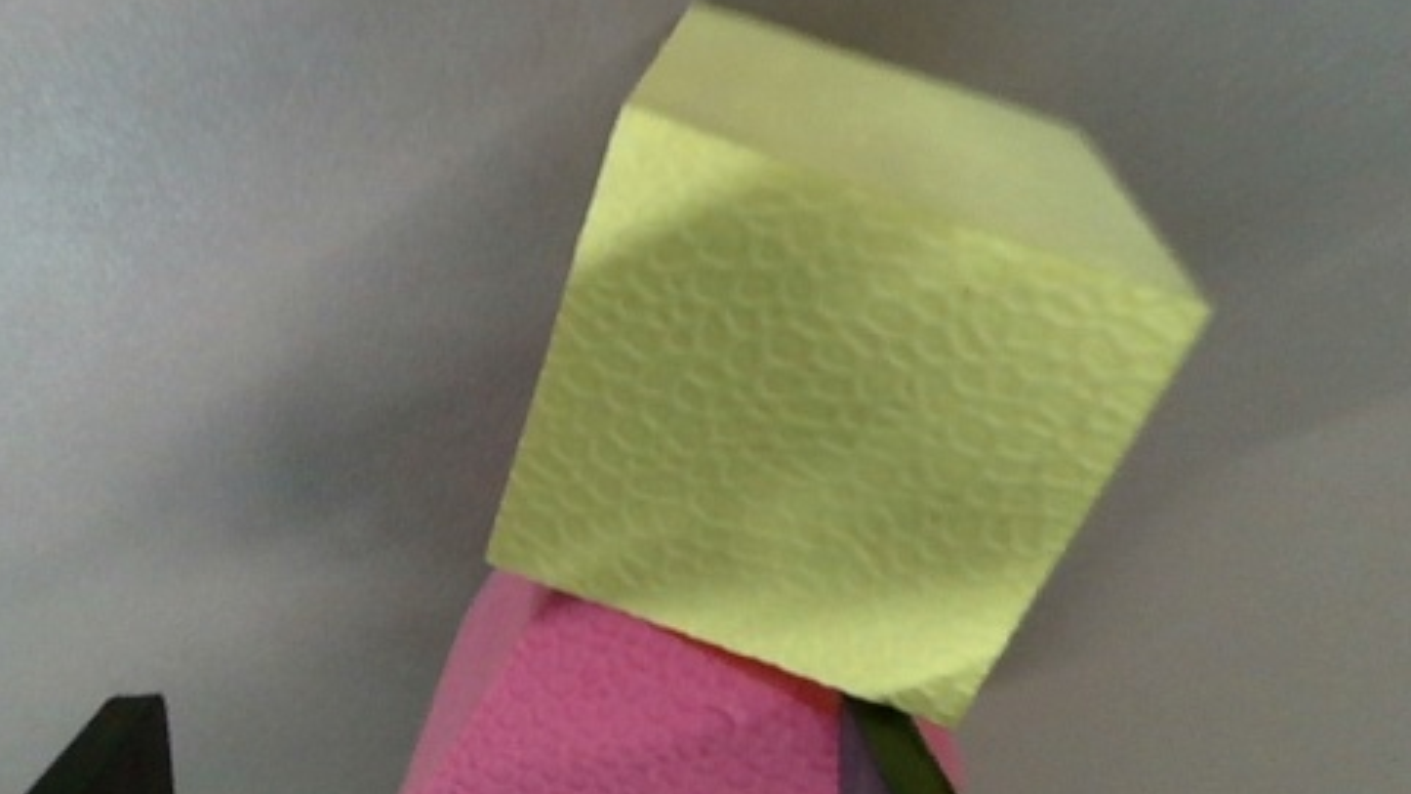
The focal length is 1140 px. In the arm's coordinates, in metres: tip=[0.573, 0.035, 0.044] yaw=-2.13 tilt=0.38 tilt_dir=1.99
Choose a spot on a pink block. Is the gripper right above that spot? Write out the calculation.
Pink block: at (622, 789)
Where the gripper would land: (506, 710)
Error right in the image ≈ 0.019 m
Error up in the image ≈ -0.002 m
Image right, in the arm's axes = (cos(yaw), sin(yaw)) = (cos(-2.13), sin(-2.13)) = (-0.531, -0.848)
Image up, in the arm's axes = (-sin(yaw), cos(yaw)) = (0.848, -0.531)
Move = error right · image right + error up · image up = 0.019 · (-0.531, -0.848) + (-0.002) · (0.848, -0.531) = (-0.012, -0.015) m
Target = tip + move = (0.573, 0.035) + (-0.012, -0.015) = (0.561, 0.020) m
Length of the move = √((-0.012)² + (-0.015)²) = 0.019 m
Lined up (within 0.02 m)? 0.019 < 0.02, so yes
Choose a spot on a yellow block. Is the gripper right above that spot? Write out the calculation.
Yellow block: at (876, 323)
Where the gripper would land: (506, 710)
Error right in the image ≈ 0.045 m
Error up in the image ≈ 0.071 m
Image right, in the arm's axes = (cos(yaw), sin(yaw)) = (cos(-2.13), sin(-2.13)) = (-0.531, -0.848)
Image up, in the arm's axes = (-sin(yaw), cos(yaw)) = (0.848, -0.531)
Move = error right · image right + error up · image up = 0.045 · (-0.531, -0.848) + 0.071 · (0.848, -0.531) = (0.036, -0.076) m
Target = tip + move = (0.573, 0.035) + (0.036, -0.076) = (0.609, -0.041) m
Length of the move = √(0.036² + (-0.076)²) = 0.084 m
Lined up (within 0.02 m)? 0.084 ≥ 0.02, so no
